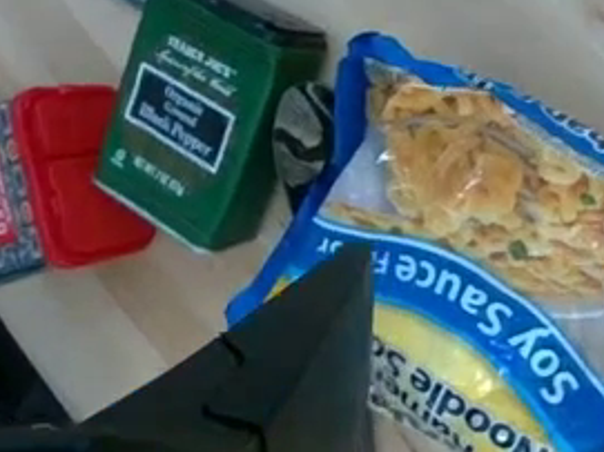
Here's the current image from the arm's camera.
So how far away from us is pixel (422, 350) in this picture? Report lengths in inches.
7.4 inches.

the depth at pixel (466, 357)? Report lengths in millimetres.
181 millimetres.

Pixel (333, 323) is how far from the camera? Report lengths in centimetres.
8.0 centimetres.

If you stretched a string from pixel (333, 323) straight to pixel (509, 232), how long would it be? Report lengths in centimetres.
10.5 centimetres.

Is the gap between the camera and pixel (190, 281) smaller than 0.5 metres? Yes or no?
Yes.

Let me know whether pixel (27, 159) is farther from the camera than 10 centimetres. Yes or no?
Yes.

